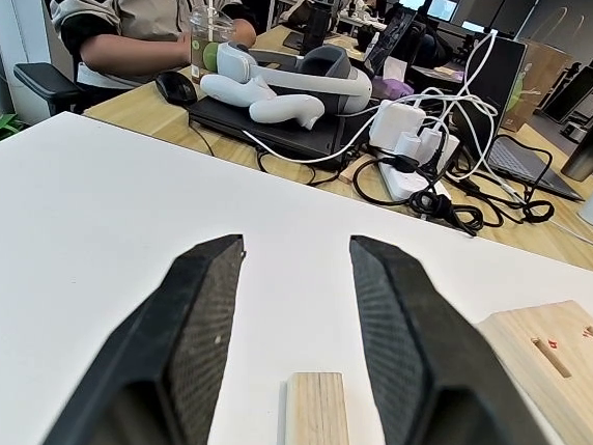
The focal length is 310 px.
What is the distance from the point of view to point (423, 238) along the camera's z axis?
1.359 feet

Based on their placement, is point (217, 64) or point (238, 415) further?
point (217, 64)

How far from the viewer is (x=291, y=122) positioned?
0.555 meters

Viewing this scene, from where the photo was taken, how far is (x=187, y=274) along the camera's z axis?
0.072 m

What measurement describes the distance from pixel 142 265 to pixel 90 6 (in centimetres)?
78.3

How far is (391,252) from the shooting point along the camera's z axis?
0.080 metres

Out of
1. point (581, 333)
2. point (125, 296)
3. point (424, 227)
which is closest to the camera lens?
point (125, 296)

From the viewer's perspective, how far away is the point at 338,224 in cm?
38.8

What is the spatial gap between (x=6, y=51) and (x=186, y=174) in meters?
1.344

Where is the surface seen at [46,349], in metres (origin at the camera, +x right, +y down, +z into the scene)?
(-0.158, 0.080, 0.196)

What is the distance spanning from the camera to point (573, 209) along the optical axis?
2.191ft

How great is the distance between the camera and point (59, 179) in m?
0.321

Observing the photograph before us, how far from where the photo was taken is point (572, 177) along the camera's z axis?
2.748 feet

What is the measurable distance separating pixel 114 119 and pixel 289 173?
0.261 metres

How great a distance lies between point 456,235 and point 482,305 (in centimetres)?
12.7

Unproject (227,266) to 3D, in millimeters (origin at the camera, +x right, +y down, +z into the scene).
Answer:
(-19, 12, 85)

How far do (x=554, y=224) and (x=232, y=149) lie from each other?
58.9 cm

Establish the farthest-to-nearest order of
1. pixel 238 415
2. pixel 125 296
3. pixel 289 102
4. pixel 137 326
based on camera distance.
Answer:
pixel 289 102, pixel 125 296, pixel 238 415, pixel 137 326

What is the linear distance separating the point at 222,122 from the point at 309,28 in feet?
2.805

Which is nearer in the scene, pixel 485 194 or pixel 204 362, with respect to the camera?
pixel 204 362

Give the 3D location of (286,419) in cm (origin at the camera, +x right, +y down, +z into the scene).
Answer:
(-0.6, 12.8, 19.9)

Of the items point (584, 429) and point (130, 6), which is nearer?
point (584, 429)

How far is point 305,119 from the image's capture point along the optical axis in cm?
53.7
